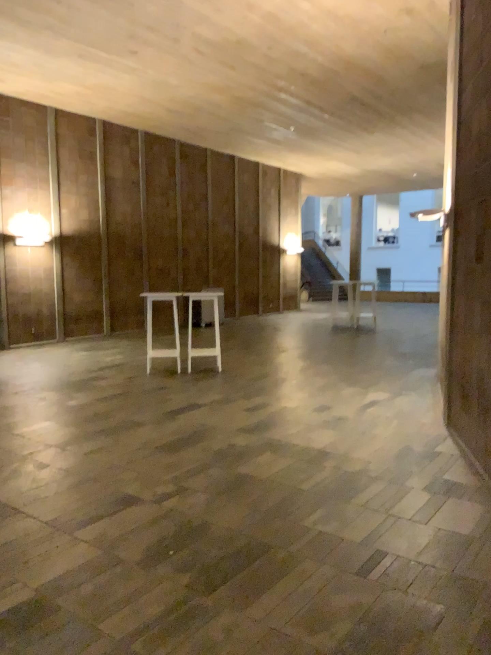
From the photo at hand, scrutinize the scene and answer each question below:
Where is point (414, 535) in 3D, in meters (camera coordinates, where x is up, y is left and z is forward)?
(-1.21, -0.97, 3.18)

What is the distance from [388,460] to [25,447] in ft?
9.96

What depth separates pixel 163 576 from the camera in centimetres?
278

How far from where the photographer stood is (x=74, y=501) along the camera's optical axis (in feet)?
11.9

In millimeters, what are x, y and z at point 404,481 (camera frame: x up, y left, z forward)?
(-1115, -1130, 3934)

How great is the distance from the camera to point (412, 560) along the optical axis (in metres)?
2.91

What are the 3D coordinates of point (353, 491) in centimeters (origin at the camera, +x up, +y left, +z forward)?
(-114, -73, 378)

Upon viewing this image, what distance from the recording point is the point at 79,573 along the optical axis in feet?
9.20

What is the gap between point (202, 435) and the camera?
16.4 ft

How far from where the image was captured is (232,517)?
3414 mm

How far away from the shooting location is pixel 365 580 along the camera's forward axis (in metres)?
2.73

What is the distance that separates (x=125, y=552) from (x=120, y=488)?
0.87 meters

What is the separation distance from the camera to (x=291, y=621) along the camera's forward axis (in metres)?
2.42

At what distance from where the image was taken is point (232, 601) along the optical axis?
2570 mm
